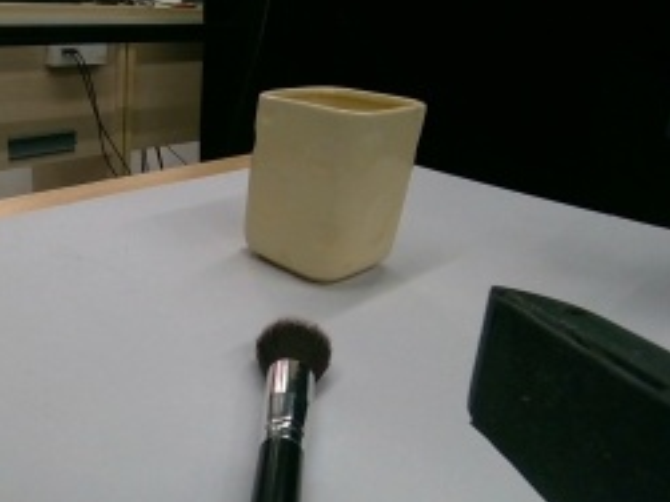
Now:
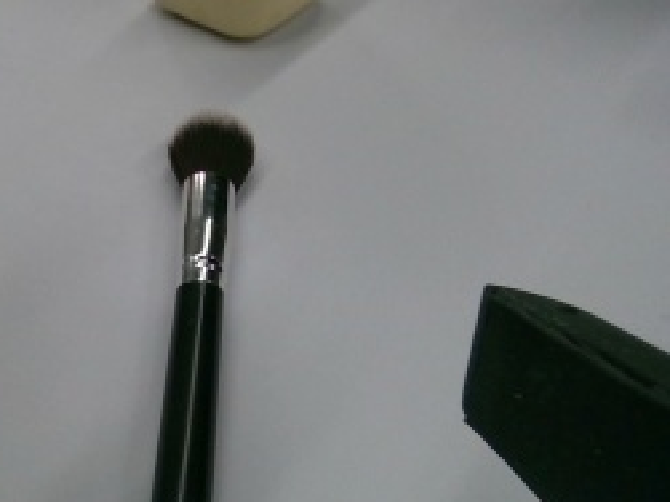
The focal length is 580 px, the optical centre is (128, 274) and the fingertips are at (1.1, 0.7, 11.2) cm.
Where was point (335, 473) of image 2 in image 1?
out of view
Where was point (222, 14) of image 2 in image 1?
[303, 259]
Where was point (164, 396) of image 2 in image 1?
out of view
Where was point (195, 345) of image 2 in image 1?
[279, 487]
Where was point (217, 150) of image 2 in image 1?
[301, 344]
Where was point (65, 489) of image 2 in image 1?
out of view
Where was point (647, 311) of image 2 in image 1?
out of view
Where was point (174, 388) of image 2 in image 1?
out of view
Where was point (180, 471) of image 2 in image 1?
out of view
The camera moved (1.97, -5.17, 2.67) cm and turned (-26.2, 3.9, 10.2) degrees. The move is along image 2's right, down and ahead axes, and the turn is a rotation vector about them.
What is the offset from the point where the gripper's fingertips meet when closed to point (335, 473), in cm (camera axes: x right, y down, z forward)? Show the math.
Match in image 1: out of view, so can't triangulate
Depth by eye ≈ 16.5 cm
Right of the camera = (x − centre x) × depth / focal length = (335 − 128) × 16.5 / 580 = 5.9 cm
Down from the camera = (y − centre y) × depth / focal length = (473 − 274) × 16.5 / 580 = 5.7 cm
Offset = (right, down, depth) − fingertips = (5.9, 5.7, 16.5) − (1.1, 0.7, 11.2) = (4.8, 5.0, 5.3) cm
Would the fingertips close on that exact spot? no
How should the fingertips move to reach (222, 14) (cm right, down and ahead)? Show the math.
Match in image 1: (303, 259)
Lens distortion: small
With the camera's turn undone = (303, 259) rotated by (26.2, -3.9, -10.2) degrees = (250, -59)
Disparity in y = -59 − 14 = -73 px
Pixels from centre = -59 − 274 = -333 px
Depth = (focal length × move down − pixels from centre × move ahead) / disparity = (580 × (-5.17) − (-333) × 2.67) / (-73) = (-2998.6 − (-889.11)) / (-73) = -2109.49 / (-73) = 28.9 cm
Right of the camera = (x − centre x) × depth / focal length = (222 − 128) × 28.9 / 580 = 4.7 cm
Down from the camera = (y − centre y) × depth / focal length = (14 − 274) × 28.9 / 580 = -13.0 cm
Offset = (right, down, depth) − fingertips = (4.7, -13.0, 28.9) − (1.1, 0.7, 11.2) = (3.6, -13.7, 17.7) cm
Would the fingertips close on that exact spot? no
